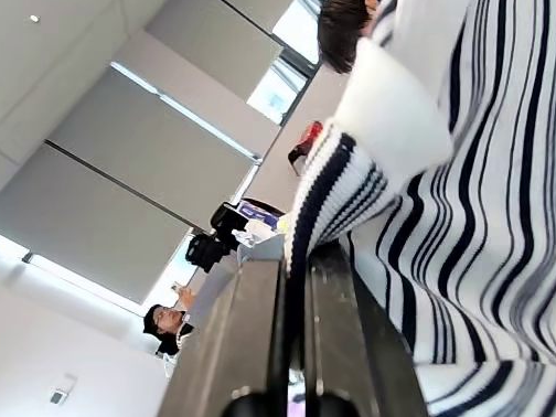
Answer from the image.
point (549, 13) observed depth (meters):
0.117
point-to-point distance point (517, 135)–point (346, 307) (meters):
0.096
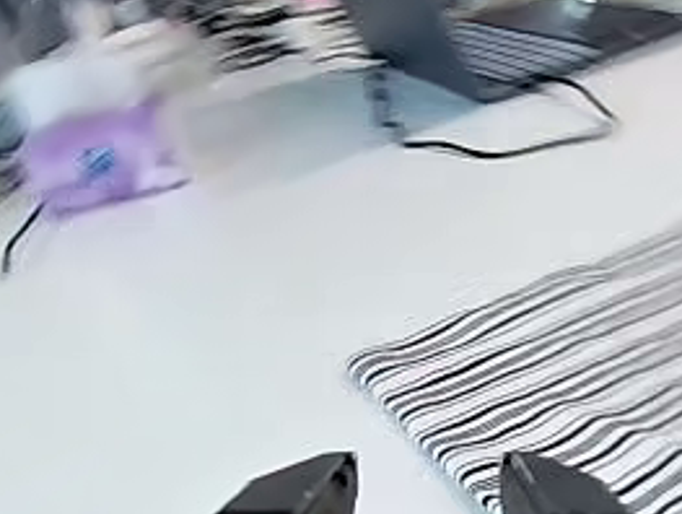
point (390, 354) observed depth (meters):
0.385
point-to-point distance point (99, 216)–point (302, 491) (meters):
0.632
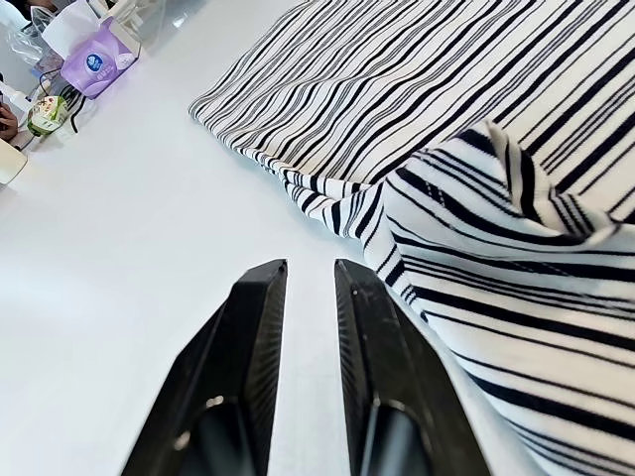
the purple pack at (98, 65) observed depth (meters):
0.505
point-to-point distance the purple pack at (98, 65)–point (476, 115) (meters):
0.632
